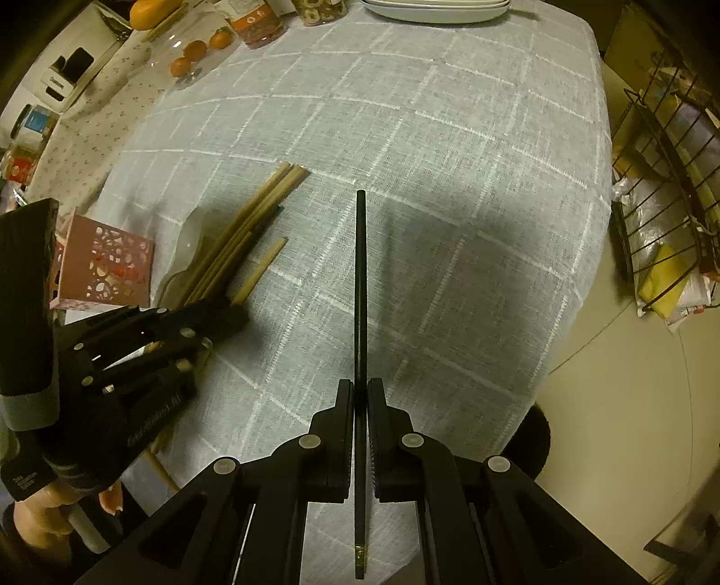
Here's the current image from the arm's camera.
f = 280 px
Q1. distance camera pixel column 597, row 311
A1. 331 millimeters

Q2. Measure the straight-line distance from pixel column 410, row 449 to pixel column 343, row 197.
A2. 147 millimeters

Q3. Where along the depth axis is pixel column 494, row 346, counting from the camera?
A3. 136 millimeters

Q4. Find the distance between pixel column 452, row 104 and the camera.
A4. 148 millimeters

